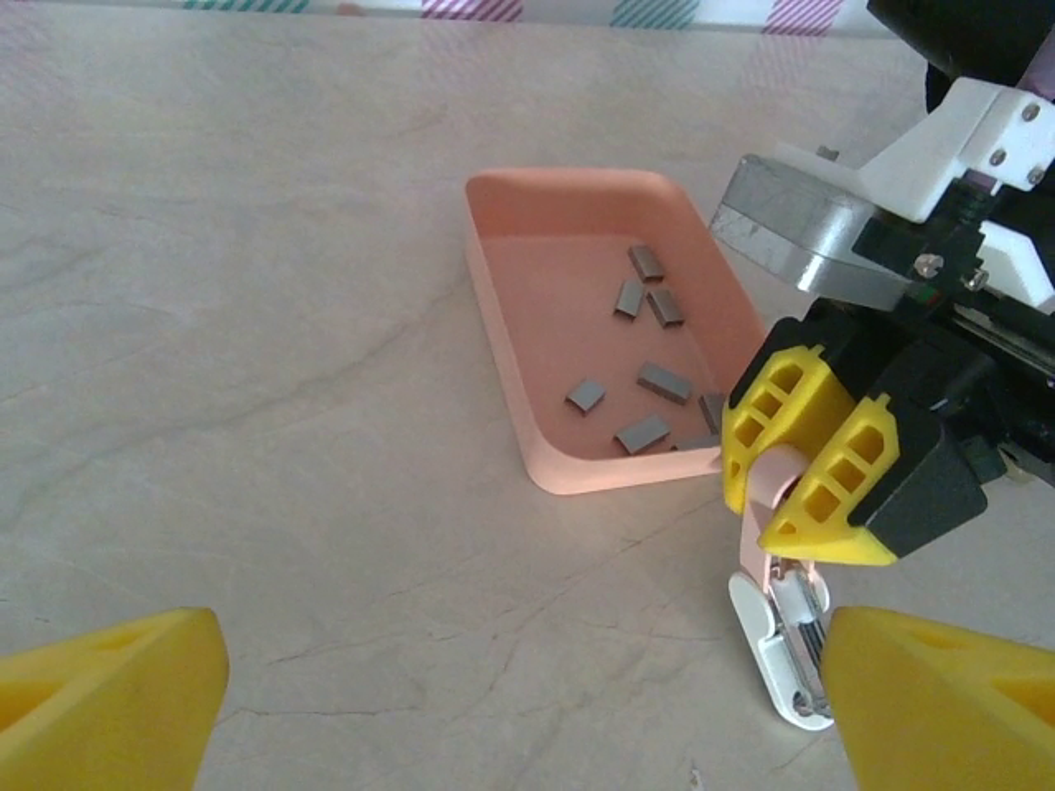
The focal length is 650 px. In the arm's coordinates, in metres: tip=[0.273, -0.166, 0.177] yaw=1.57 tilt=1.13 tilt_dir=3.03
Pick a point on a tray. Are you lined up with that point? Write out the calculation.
Tray: pixel (497, 315)
Spot straight below the gripper: (418, 788)
Gap right in the image ~ 0.017 m
Gap up in the image ~ 0.184 m
Image right, in the arm's axes = (cos(yaw), sin(yaw)) = (cos(1.57), sin(1.57)) = (0.001, 1.000)
Image up, in the arm's axes = (-sin(yaw), cos(yaw)) = (-1.000, 0.001)
Move = gap right * image right + gap up * image up = 0.017 * (0.001, 1.000) + 0.184 * (-1.000, 0.001) = (-0.184, 0.017) m
Target = tip + move = (0.273, -0.166) + (-0.184, 0.017) = (0.089, -0.149) m
Length of the move = sqrt((-0.184)**2 + 0.017**2) = 0.185 m
Lined up (within 0.02 m)? 0.185 >= 0.02, so no
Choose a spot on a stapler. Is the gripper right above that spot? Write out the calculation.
Stapler: pixel (787, 630)
Spot straight below the gripper: (418, 788)
Gap right in the image ~ 0.131 m
Gap up in the image ~ 0.049 m
Image right, in the arm's axes = (cos(yaw), sin(yaw)) = (cos(1.57), sin(1.57)) = (0.001, 1.000)
Image up, in the arm's axes = (-sin(yaw), cos(yaw)) = (-1.000, 0.001)
Move = gap right * image right + gap up * image up = 0.131 * (0.001, 1.000) + 0.049 * (-1.000, 0.001) = (-0.049, 0.131) m
Target = tip + move = (0.273, -0.166) + (-0.049, 0.131) = (0.224, -0.035) m
Length of the move = sqrt((-0.049)**2 + 0.131**2) = 0.140 m
Lined up (within 0.02 m)? 0.140 >= 0.02, so no
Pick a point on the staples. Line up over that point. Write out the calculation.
Staples: pixel (663, 384)
Spot straight below the gripper: (418, 788)
Gap right in the image ~ 0.108 m
Gap up in the image ~ 0.178 m
Image right, in the arm's axes = (cos(yaw), sin(yaw)) = (cos(1.57), sin(1.57)) = (0.001, 1.000)
Image up, in the arm's axes = (-sin(yaw), cos(yaw)) = (-1.000, 0.001)
Move = gap right * image right + gap up * image up = 0.108 * (0.001, 1.000) + 0.178 * (-1.000, 0.001) = (-0.178, 0.108) m
Target = tip + move = (0.273, -0.166) + (-0.178, 0.108) = (0.095, -0.058) m
Length of the move = sqrt((-0.178)**2 + 0.108**2) = 0.208 m
Lined up before the move (within 0.02 m)? 0.208 >= 0.02, so no
